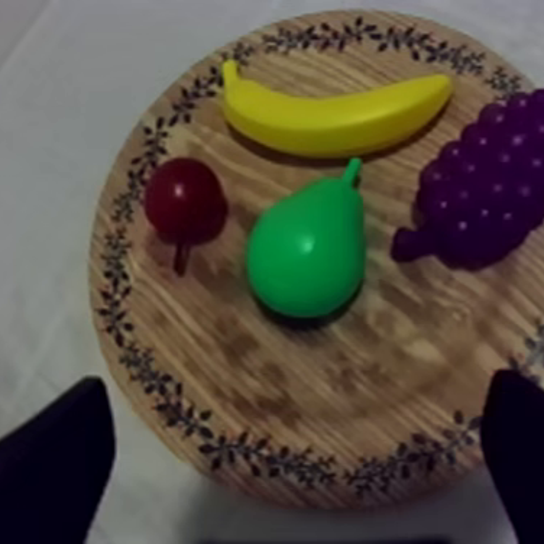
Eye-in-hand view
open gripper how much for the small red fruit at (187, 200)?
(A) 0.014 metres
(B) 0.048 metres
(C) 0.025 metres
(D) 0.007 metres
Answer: (B)
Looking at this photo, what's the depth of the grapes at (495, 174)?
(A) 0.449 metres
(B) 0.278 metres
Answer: (B)
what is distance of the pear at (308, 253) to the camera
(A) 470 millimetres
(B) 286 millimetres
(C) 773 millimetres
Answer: (B)
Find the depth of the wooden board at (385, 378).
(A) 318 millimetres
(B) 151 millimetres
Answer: (A)
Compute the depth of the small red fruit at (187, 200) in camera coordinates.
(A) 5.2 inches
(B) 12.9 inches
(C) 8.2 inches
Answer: (B)
